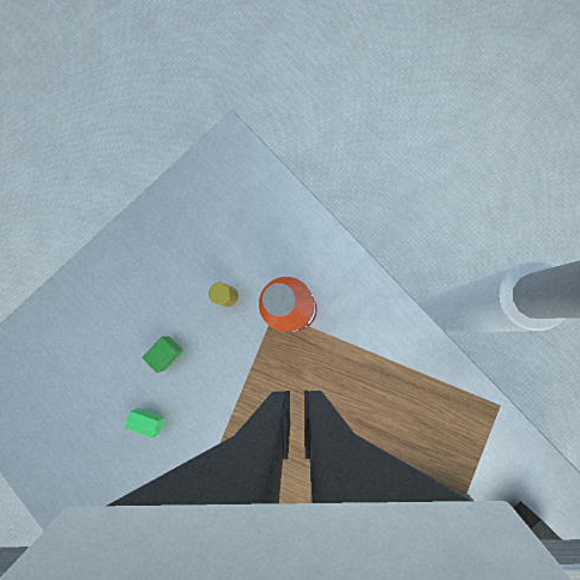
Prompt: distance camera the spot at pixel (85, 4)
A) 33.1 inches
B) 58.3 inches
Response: B

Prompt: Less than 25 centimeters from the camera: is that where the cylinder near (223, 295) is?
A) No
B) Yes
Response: A

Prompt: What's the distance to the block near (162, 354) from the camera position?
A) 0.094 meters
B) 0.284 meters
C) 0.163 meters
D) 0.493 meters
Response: D

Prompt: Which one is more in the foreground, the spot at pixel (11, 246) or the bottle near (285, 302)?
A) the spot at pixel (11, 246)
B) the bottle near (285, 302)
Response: B

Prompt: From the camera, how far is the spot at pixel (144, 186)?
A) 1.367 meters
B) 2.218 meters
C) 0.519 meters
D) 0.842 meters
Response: A

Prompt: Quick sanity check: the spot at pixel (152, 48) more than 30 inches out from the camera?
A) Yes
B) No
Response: A

